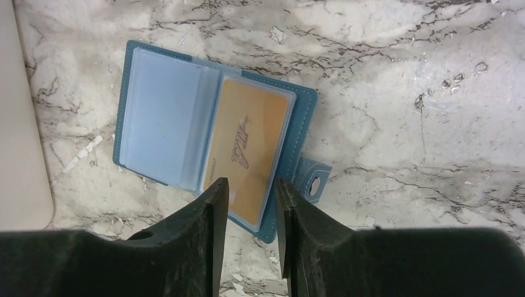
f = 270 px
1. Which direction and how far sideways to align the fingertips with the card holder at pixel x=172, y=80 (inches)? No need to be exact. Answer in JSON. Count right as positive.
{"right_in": -2}
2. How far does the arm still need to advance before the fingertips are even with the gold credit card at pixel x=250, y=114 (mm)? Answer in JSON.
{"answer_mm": 43}
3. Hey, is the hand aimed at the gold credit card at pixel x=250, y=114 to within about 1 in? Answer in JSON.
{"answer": true}
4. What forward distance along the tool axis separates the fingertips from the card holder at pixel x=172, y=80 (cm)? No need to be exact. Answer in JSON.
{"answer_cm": 8}
